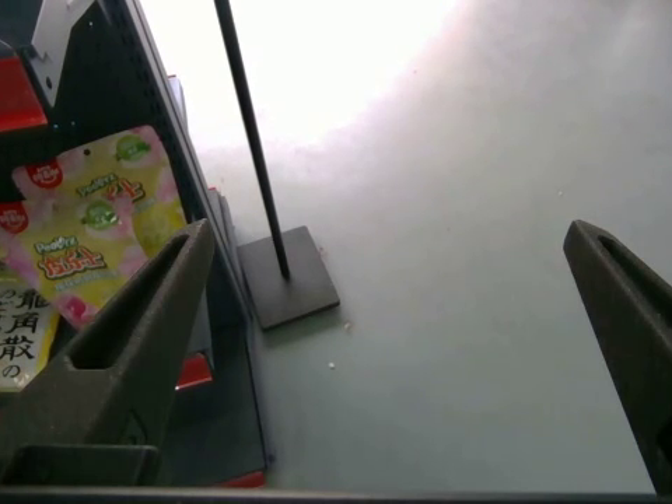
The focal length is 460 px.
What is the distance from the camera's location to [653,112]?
1738mm

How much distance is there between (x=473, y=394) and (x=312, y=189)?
2.661ft

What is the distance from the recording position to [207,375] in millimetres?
629

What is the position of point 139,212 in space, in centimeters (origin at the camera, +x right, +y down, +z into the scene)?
(-26.4, -5.3, 63.7)

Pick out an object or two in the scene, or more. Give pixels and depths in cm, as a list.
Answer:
- lower-shelf snack bags [87,210]: 53.9 cm

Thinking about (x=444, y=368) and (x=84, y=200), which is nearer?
(x=84, y=200)

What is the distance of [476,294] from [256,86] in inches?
48.01

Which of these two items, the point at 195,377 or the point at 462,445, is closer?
the point at 195,377

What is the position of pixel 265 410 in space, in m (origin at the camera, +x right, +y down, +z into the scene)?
(-0.154, 0.352, 1.033)

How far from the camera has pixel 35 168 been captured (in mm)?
573

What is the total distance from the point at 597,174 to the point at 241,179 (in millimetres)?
1214

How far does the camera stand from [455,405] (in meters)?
1.093

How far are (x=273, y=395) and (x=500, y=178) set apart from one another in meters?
1.021

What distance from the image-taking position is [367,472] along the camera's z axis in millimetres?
1012

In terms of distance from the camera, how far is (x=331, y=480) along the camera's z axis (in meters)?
1.003

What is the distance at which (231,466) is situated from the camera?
0.916 m

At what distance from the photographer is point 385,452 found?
1.035 metres

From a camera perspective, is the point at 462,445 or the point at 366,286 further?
the point at 366,286
